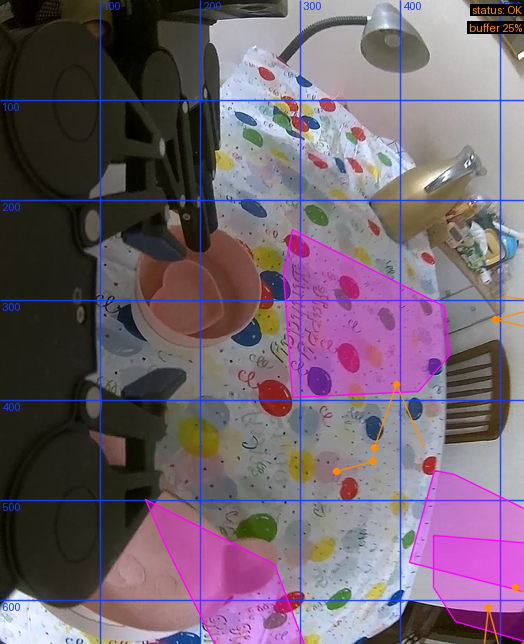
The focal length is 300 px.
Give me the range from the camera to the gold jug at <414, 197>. 0.541 metres
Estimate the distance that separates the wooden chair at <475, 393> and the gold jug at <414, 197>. 0.920 metres
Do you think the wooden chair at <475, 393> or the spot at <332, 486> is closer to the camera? the spot at <332, 486>
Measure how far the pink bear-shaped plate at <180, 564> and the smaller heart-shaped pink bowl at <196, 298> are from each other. 0.269 metres
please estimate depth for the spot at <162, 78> 0.104 metres
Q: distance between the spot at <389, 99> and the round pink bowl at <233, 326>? 0.955 metres
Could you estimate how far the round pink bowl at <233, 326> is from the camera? 0.264 metres
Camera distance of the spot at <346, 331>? 0.450 metres
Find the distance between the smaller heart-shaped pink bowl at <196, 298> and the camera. 0.282 metres
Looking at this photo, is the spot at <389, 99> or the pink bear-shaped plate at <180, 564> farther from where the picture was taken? the spot at <389, 99>
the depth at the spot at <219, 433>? 0.308 metres
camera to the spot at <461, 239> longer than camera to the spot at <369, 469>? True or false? true
